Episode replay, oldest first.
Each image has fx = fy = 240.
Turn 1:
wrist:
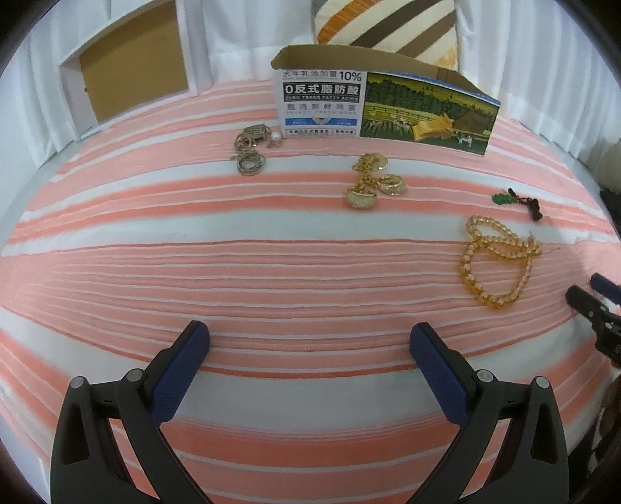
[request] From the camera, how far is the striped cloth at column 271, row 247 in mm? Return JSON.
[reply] {"estimate_mm": 144}
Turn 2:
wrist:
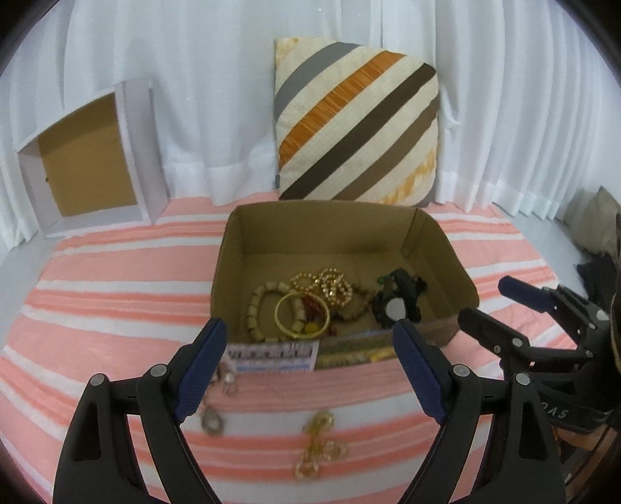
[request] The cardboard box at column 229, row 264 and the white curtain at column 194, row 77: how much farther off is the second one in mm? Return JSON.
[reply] {"estimate_mm": 61}
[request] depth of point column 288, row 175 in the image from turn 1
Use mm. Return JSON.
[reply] {"estimate_mm": 193}
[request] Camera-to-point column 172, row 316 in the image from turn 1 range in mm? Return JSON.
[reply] {"estimate_mm": 115}
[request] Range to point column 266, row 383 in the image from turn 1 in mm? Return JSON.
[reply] {"estimate_mm": 96}
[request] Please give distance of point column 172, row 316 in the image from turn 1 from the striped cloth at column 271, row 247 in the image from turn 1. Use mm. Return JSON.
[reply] {"estimate_mm": 72}
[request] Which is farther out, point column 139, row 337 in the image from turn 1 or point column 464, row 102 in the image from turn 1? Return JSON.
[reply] {"estimate": "point column 464, row 102 in the image from turn 1"}
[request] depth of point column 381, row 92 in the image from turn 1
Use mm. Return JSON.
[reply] {"estimate_mm": 193}
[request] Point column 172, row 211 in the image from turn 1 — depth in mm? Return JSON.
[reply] {"estimate_mm": 168}
